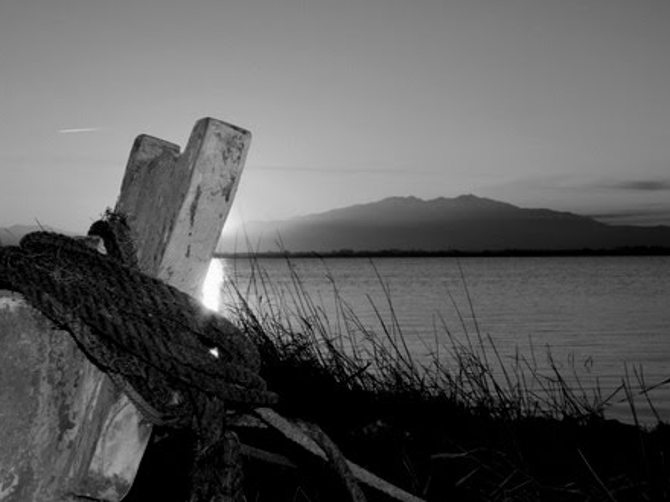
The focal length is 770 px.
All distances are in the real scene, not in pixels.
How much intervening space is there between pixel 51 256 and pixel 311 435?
755 millimetres

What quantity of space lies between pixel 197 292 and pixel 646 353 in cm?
1656

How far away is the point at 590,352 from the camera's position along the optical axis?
667 inches

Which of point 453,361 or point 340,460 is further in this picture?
point 453,361

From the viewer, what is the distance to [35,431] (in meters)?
1.48

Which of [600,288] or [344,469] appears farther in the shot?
[600,288]

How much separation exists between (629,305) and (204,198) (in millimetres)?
31394

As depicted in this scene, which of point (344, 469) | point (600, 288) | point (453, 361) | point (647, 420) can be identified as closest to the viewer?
point (344, 469)

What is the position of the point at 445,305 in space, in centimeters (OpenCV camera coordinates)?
(413, 205, 2981)

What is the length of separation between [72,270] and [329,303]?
101ft

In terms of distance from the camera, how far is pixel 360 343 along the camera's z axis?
13.3 metres

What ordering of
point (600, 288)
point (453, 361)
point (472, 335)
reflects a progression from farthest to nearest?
point (600, 288) > point (472, 335) > point (453, 361)

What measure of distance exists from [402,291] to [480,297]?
5179 millimetres

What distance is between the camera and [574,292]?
39.4 meters

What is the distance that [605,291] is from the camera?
40447 millimetres

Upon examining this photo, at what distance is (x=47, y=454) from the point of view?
4.95ft

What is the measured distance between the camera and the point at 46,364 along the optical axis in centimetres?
148

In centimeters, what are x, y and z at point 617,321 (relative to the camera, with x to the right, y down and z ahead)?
(834, 210, 2385)

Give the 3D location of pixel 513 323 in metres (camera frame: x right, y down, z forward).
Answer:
(5.32, 2.17, 23.79)

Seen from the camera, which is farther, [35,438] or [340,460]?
[340,460]

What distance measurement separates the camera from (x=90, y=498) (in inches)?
62.4

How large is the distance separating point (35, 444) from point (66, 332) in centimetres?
23

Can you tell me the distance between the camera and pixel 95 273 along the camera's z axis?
147 centimetres
